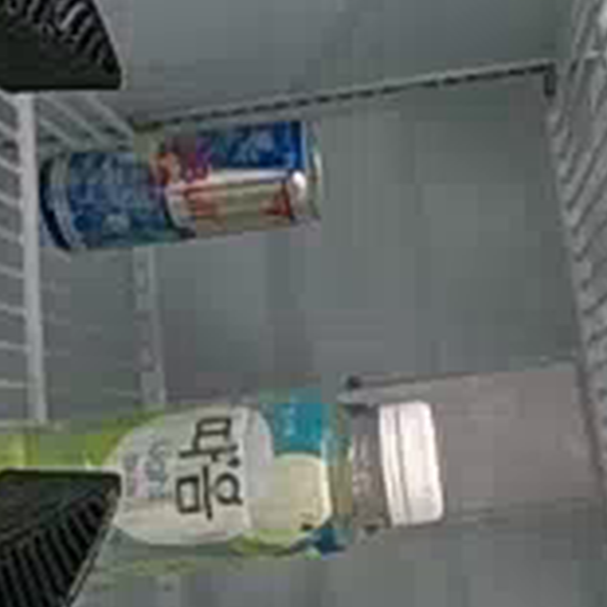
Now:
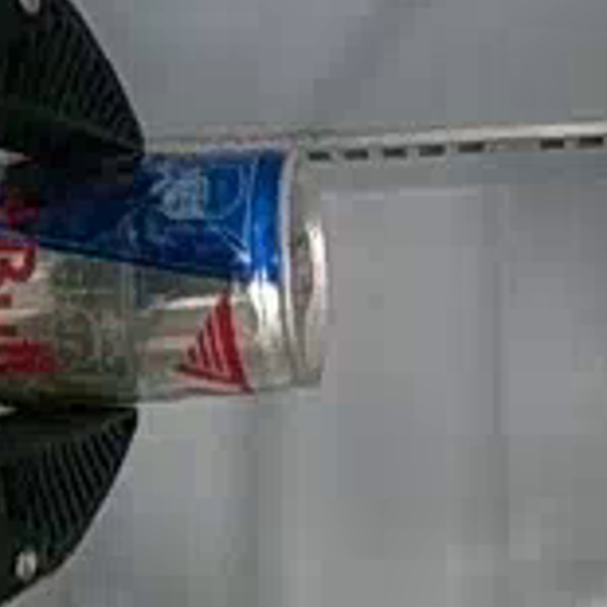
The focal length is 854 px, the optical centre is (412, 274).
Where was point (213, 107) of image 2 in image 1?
[246, 83]
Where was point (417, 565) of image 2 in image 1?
[380, 321]
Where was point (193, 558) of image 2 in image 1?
[258, 331]
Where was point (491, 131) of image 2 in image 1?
[397, 80]
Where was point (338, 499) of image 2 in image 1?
[334, 291]
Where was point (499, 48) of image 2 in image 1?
[393, 43]
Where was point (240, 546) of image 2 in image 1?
[283, 322]
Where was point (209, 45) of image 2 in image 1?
[247, 54]
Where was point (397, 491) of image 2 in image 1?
[365, 284]
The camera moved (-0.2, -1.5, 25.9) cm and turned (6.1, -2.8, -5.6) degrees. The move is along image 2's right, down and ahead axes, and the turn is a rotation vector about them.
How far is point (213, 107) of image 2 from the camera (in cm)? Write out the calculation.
Match in image 1: (246, 83)
Lens distortion: small
Without the rotation = (246, 83) rotated by (-6.1, 2.8, 5.6) degrees = (306, 165)
Disparity in x = 306 - 213 = 93 px
Pixels from centre = 306 - 412 = -106 px
Depth = (focal length * move right - pixels from centre * move ahead) / disparity = (854 * (-0.2) - (-106) * 25.9) / 93 = (-170.8 - (-2745.4)) / 93 = 2574.6 / 93 = 27.7 cm
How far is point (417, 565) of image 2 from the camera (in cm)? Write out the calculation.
Match in image 1: (380, 321)
Lens distortion: small
Without the rotation = (380, 321) rotated by (-6.1, 2.8, 5.6) degrees = (413, 412)
Disparity in y = 412 - 565 = -153 px
Pixels from centre = 412 - 274 = 138 px
Depth = (focal length * move down - pixels from centre * move ahead) / disparity = (854 * (-1.5) - 138 * 25.9) / (-153) = (-1281 - 3574.2) / (-153) = -4855.2 / (-153) = 31.7 cm
